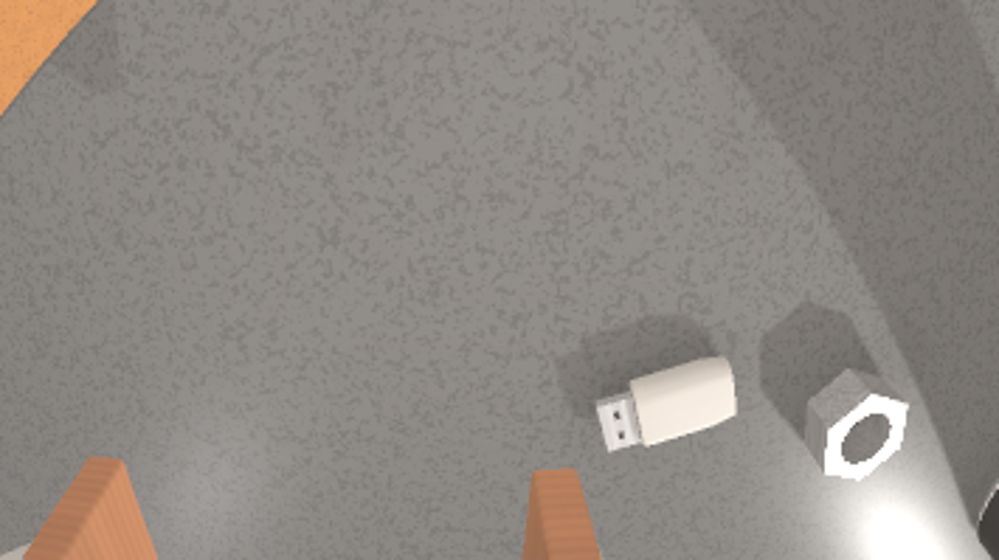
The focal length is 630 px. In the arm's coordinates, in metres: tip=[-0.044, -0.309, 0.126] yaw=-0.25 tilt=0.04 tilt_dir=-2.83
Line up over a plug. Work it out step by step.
Plug: pixel (668, 403)
Where the gripper would land: (364, 365)
Gap right in the picture ≈ 0.071 m
Gap up in the picture ≈ -0.004 m
Picture right, in the arm's axes = (cos(yaw), sin(yaw)) = (cos(-0.25), sin(-0.25)) = (0.969, -0.247)
Picture up, in the arm's axes = (-sin(yaw), cos(yaw)) = (0.247, 0.969)
Move = gap right × picture right + gap up × picture up = 0.071 × (0.969, -0.247) + (-0.004) × (0.247, 0.969) = (0.068, -0.021) m
Goal = tip + move = (-0.044, -0.309) + (0.068, -0.021) = (0.024, -0.330) m
Length of the move = √(0.068² + (-0.021)²) = 0.071 m
Already lined up (within 0.02 m)? 0.071 ≥ 0.02, so no
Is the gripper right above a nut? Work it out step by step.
Nut: pixel (842, 412)
Where the gripper would land: (364, 365)
Gap right in the picture ≈ 0.120 m
Gap up in the picture ≈ -0.006 m
Picture right, in the arm's axes = (cos(yaw), sin(yaw)) = (cos(-0.25), sin(-0.25)) = (0.969, -0.247)
Picture up, in the arm's axes = (-sin(yaw), cos(yaw)) = (0.247, 0.969)
Move = gap right × picture right + gap up × picture up = 0.120 × (0.969, -0.247) + (-0.006) × (0.247, 0.969) = (0.115, -0.035) m
Goal = tip + move = (-0.044, -0.309) + (0.115, -0.035) = (0.071, -0.344) m
Length of the move = √(0.115² + (-0.035)²) = 0.120 m
Lined up (within 0.02 m)? 0.120 ≥ 0.02, so no
